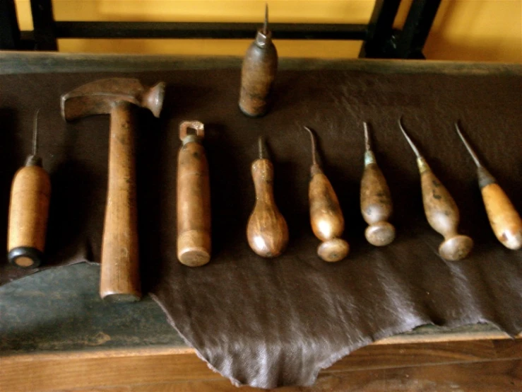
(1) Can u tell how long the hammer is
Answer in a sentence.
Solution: Measured along its longest side, the hammer is about 0.225 m.
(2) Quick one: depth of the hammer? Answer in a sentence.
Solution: From where the picture was taken, the hammer is about 0.751 m away.
